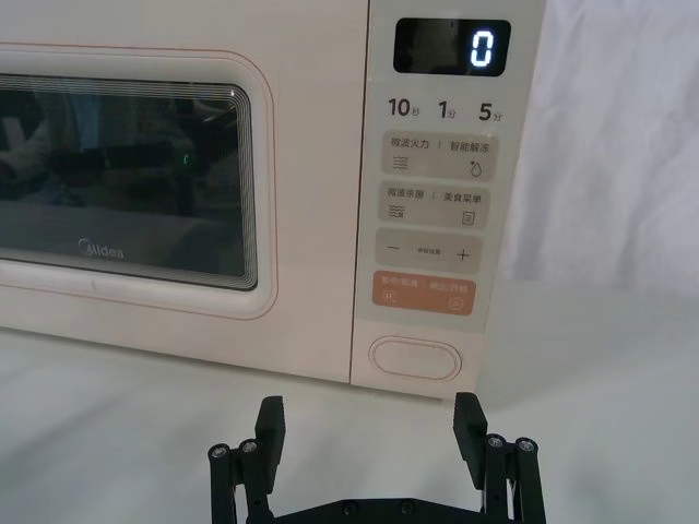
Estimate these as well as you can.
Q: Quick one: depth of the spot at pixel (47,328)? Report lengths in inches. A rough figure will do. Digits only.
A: 13
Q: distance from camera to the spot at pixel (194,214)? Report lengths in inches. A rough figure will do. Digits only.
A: 11
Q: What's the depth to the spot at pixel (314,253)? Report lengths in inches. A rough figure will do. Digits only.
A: 10
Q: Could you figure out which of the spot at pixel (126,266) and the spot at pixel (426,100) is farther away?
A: spot at pixel (126,266)
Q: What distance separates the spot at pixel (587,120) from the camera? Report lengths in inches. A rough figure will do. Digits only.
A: 19
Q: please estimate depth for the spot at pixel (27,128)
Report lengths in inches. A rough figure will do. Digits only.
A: 10
